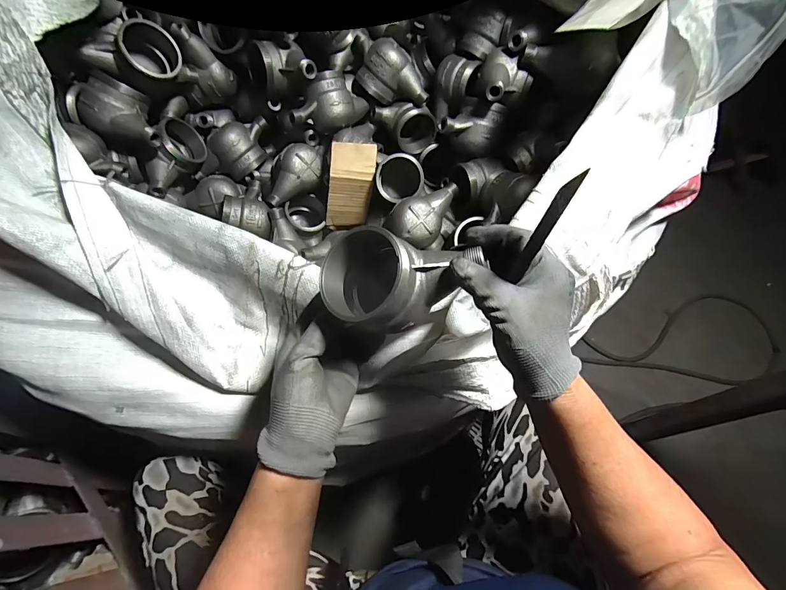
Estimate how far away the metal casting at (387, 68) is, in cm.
62.2
